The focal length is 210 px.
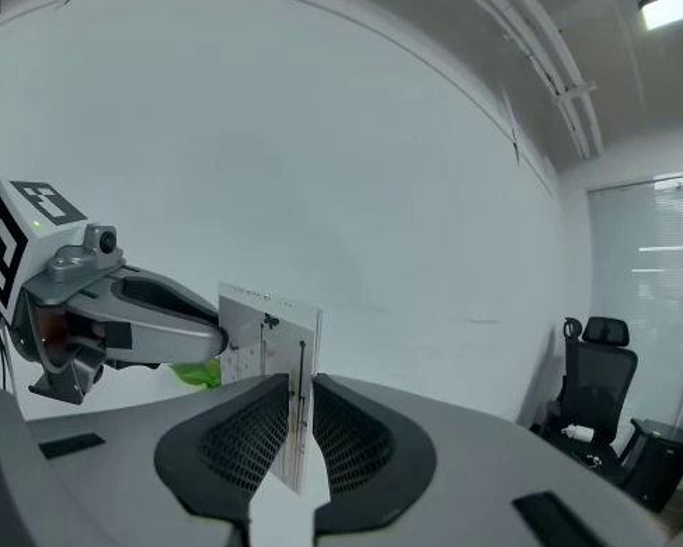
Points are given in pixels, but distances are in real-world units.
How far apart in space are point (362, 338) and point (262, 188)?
0.445 metres

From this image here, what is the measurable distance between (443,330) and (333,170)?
616 mm

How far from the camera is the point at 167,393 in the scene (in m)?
0.331

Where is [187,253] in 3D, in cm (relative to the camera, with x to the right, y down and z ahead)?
(-31.3, -4.0, 36.2)

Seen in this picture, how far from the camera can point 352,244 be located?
20.94 inches

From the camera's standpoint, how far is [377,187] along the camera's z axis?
566mm

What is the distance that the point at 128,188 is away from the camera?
0.959 feet

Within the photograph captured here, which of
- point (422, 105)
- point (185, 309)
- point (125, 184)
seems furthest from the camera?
point (422, 105)

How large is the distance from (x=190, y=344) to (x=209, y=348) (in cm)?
1.4

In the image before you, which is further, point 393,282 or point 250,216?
point 393,282

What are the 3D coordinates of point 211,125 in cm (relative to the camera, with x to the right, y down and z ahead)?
(-29.0, -34.4, 36.6)

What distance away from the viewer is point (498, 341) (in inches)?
35.15

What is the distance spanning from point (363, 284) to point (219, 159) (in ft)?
1.505

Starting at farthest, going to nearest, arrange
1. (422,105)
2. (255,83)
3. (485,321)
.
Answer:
(485,321) → (422,105) → (255,83)

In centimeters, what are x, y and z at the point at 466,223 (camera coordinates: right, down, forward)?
(47.4, -18.2, 74.8)

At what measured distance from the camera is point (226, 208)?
395 millimetres

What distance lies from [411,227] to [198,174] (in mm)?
579

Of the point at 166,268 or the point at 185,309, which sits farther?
the point at 166,268

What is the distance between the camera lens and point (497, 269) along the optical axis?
85.8cm

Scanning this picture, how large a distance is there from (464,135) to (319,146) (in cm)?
72.6

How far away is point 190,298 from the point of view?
149mm

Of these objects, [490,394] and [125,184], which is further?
[490,394]

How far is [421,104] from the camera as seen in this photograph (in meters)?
0.664
